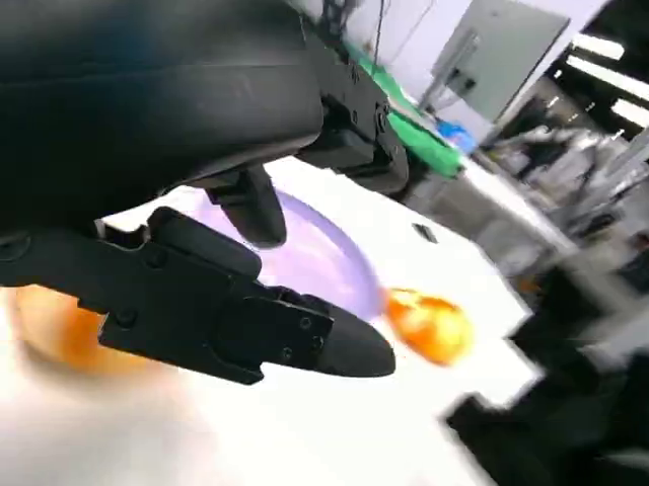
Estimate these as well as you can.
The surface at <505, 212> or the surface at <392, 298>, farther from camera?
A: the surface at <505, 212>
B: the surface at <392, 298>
A
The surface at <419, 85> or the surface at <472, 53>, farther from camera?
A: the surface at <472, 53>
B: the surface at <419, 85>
B
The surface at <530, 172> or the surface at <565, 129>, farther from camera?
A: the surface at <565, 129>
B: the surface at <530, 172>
B
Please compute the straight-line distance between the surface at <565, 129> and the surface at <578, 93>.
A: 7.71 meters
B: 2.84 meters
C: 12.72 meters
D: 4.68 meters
B
